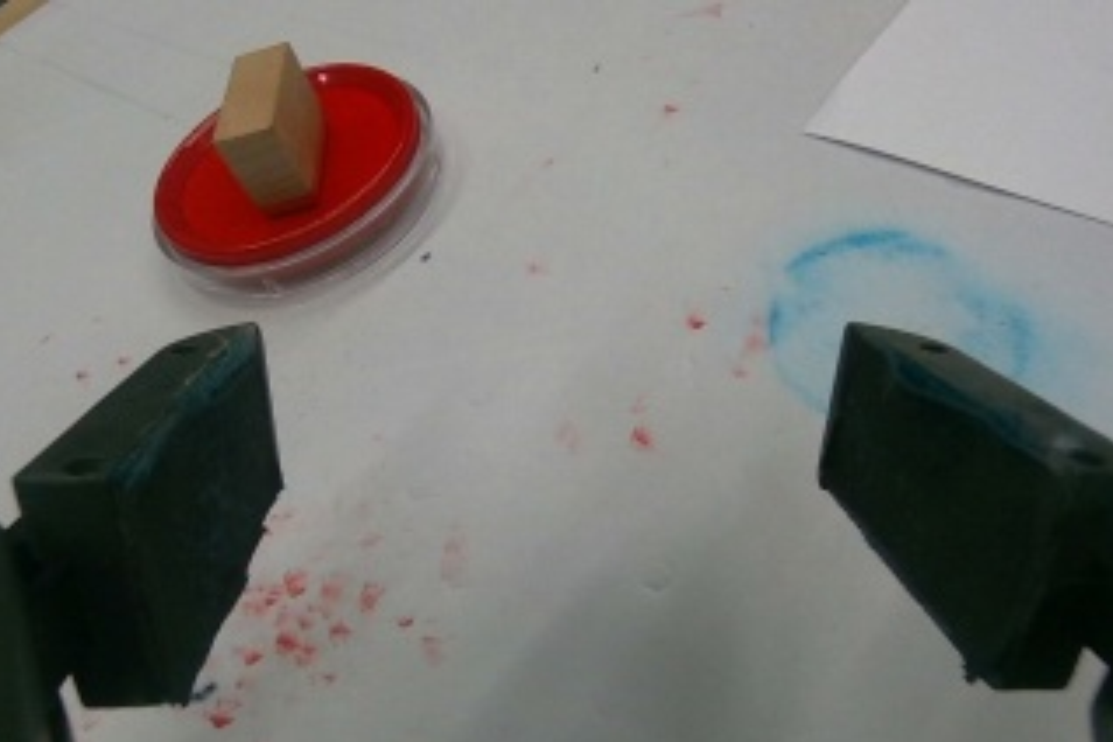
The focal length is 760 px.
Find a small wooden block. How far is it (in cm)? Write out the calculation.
Position in the image: (271, 127)
Edge pixels: (244, 58), (294, 208)
Size in pixels = √((294 − 244)² + (208 − 58)²) = 158 px
Real size ≈ 3.7 cm
Distance = focal length × real size ÷ size in pixels = 760 × 3.7 ÷ 158 = 17.8 cm
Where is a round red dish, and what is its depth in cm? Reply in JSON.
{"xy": [218, 232], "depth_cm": 19.1}
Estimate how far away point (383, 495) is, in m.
0.150
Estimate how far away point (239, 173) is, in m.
0.175
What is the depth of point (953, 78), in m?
0.174
